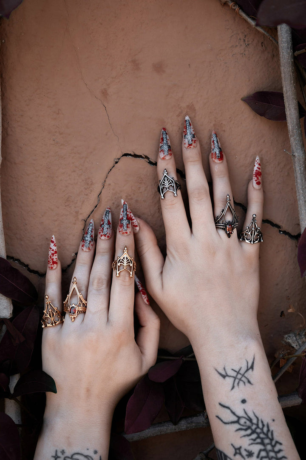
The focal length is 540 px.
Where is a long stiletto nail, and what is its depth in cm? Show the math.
Pixel: (127, 220)
Opposite edges: (123, 200), (129, 234)
Size in the image = √((129 - 123)² + (234 - 200)²) = 35 px
Actual size ≈ 2.6 cm
Depth = focal length · actual size / size in the image = 540 · 2.6 / 35 = 40.1 cm
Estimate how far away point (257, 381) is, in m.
0.388
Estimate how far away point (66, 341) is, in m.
0.400
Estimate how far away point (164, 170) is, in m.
0.408
